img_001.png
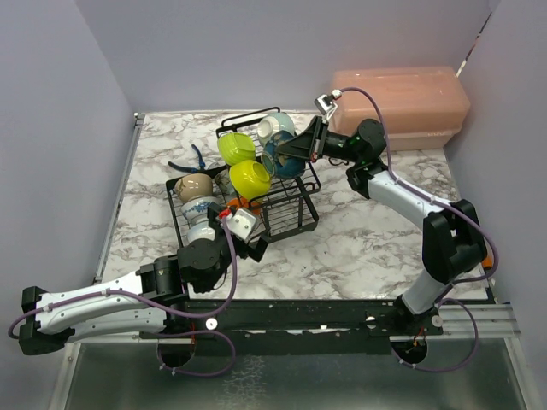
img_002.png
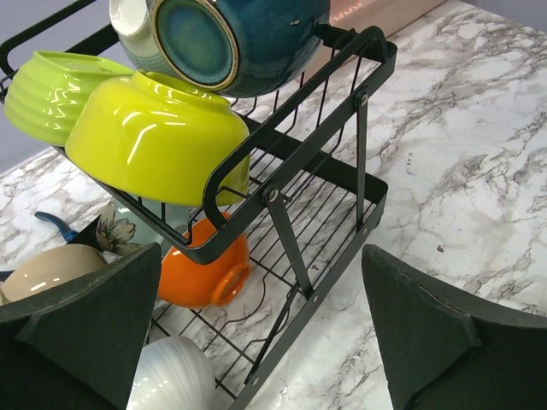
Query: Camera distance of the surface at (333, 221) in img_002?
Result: Approximately 17.6in.
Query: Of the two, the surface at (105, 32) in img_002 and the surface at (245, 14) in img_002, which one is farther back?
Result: The surface at (105, 32) in img_002.
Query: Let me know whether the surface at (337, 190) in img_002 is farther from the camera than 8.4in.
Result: Yes.
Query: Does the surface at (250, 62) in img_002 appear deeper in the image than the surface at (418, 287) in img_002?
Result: Yes.
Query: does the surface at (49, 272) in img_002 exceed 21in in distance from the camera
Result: No.
